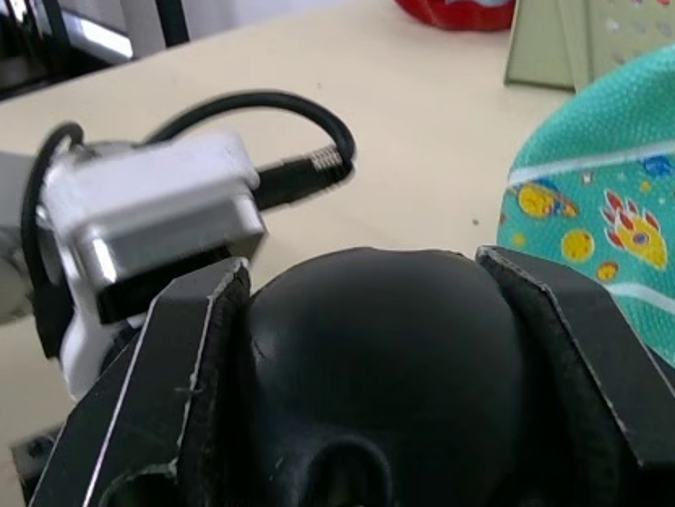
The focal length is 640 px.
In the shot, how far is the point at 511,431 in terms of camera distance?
0.219ft

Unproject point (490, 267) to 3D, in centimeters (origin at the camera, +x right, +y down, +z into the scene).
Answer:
(2.1, 0.2, 9.1)

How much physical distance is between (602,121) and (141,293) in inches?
6.93

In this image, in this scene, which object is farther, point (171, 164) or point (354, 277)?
point (171, 164)

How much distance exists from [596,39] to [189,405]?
0.525 m

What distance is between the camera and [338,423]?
2.59 inches

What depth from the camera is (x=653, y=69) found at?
217 mm

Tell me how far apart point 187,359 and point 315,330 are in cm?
1.5

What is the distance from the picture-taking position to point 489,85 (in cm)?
58.0

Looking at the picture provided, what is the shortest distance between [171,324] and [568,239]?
20.2cm

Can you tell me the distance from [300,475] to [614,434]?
30 millimetres

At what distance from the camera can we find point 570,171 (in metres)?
0.242

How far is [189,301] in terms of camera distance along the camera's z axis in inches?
3.03

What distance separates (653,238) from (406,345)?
0.635 feet

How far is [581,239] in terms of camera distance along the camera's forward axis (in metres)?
0.243

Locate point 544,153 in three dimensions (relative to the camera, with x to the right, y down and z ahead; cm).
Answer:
(7.9, -3.8, 24.7)

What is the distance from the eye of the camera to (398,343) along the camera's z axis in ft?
0.231

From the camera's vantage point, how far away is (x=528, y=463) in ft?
0.219

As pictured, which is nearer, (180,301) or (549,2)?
(180,301)

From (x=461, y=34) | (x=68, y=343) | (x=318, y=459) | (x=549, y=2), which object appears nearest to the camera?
(x=318, y=459)

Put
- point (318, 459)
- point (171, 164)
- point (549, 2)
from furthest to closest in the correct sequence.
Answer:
point (549, 2) → point (171, 164) → point (318, 459)

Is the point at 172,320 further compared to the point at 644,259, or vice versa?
the point at 644,259

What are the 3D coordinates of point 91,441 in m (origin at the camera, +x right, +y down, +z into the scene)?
(-0.024, 0.018, 0.060)
